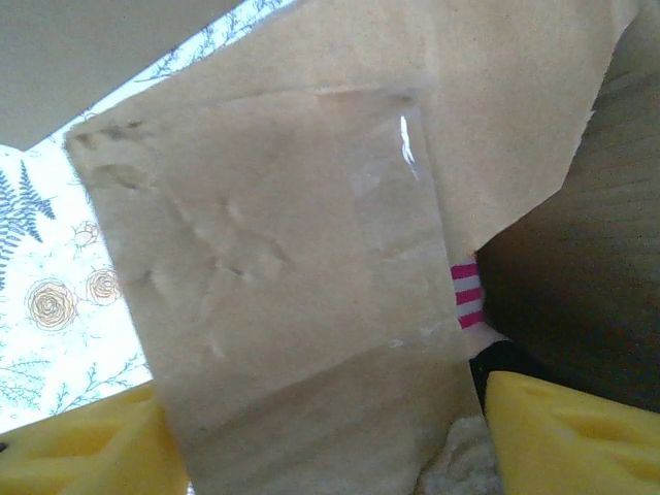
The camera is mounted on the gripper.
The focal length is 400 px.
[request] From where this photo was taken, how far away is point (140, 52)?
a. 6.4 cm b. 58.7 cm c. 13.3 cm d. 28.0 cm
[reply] d
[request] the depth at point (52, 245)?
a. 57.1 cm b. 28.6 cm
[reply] b
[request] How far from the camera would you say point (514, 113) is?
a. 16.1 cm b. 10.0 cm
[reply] b
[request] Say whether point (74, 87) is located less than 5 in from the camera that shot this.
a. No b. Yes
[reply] a
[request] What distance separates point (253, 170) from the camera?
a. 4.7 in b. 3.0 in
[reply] b
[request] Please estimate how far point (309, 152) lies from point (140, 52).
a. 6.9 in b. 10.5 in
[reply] b
